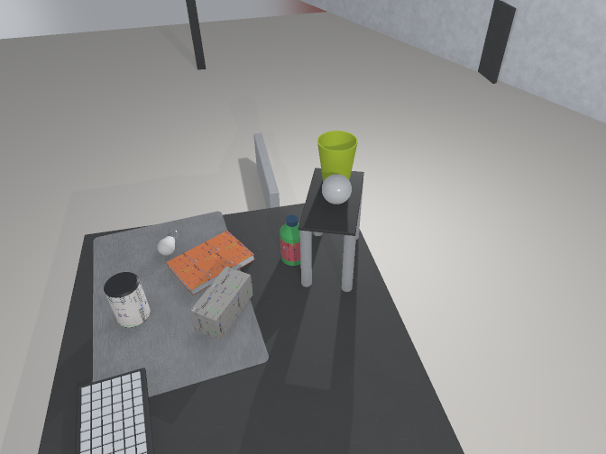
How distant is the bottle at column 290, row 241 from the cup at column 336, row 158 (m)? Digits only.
0.24
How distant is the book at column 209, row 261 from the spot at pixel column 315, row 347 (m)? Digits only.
0.36
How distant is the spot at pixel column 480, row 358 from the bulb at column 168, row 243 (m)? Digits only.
1.31
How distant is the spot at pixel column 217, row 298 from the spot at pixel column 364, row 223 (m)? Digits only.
1.53
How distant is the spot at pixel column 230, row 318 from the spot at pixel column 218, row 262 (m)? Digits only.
0.19
